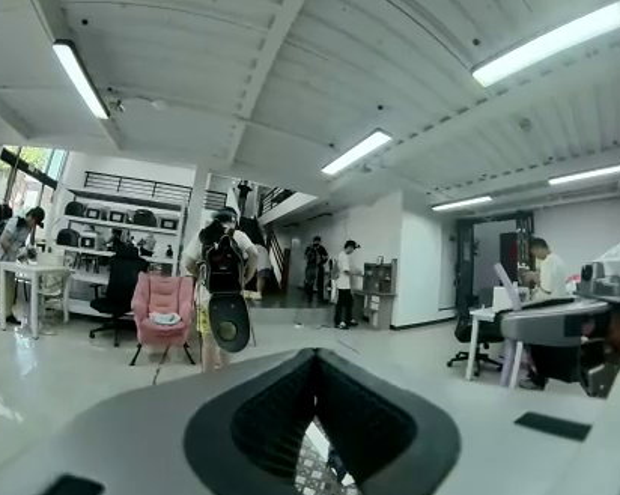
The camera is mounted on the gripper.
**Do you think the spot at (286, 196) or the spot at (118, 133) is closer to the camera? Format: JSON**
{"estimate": "spot at (118, 133)"}

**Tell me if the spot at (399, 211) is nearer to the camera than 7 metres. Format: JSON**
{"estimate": true}

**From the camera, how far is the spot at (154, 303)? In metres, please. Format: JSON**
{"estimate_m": 2.21}

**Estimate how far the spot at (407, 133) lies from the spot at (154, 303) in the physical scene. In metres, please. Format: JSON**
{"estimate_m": 3.61}

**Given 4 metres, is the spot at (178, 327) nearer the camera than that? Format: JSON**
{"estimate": true}

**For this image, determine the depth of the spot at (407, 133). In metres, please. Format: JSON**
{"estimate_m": 2.53}

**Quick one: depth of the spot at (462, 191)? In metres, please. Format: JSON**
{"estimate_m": 3.86}

